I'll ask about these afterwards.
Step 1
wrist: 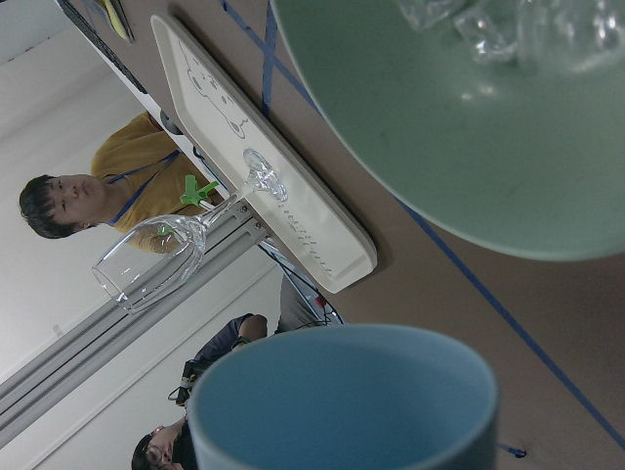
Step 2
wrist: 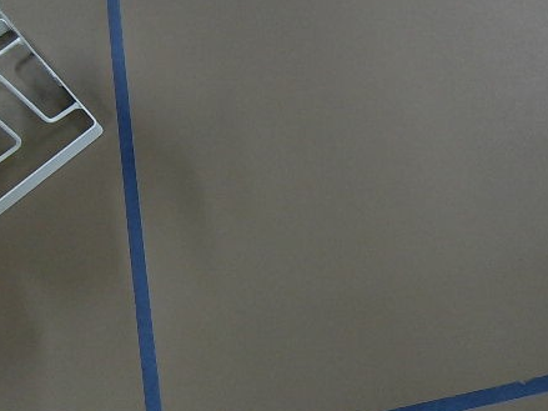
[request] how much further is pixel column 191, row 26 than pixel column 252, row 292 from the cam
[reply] 71 mm
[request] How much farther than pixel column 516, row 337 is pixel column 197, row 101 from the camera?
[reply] 74 mm
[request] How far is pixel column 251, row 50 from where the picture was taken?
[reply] 457 mm
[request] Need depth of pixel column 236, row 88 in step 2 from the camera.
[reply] 448 mm
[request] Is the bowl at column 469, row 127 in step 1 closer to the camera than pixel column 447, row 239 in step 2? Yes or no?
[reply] yes
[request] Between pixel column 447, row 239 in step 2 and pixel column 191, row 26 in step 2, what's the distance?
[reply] 260 mm
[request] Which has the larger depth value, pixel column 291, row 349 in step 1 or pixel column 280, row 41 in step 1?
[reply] pixel column 280, row 41 in step 1
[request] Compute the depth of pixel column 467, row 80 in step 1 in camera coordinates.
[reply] 170 mm
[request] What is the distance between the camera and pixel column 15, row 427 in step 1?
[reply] 572 mm
